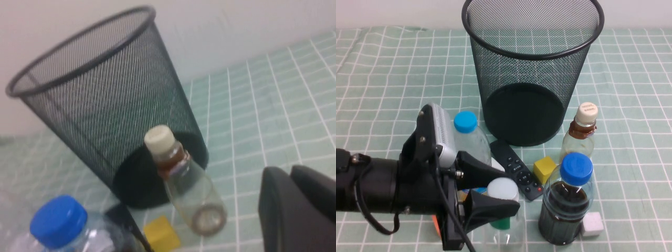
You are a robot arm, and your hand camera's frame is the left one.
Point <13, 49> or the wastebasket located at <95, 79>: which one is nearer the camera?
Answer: wastebasket located at <95, 79>
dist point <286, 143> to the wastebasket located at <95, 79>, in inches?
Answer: 12.2
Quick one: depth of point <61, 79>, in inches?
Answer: 14.8
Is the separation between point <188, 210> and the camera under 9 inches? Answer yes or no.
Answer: No
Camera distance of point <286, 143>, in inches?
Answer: 19.8
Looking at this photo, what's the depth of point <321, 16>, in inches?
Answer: 26.8
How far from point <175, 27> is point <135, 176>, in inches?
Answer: 16.3
